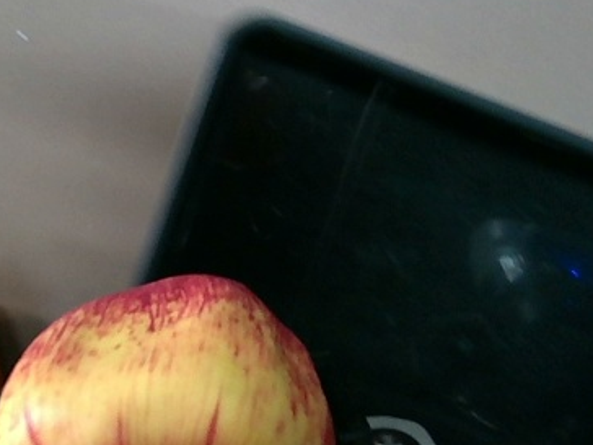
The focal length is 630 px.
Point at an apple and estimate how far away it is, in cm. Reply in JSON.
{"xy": [160, 406], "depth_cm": 10.7}
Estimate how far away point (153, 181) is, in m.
0.316
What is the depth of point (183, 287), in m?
0.136
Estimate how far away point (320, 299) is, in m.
0.326
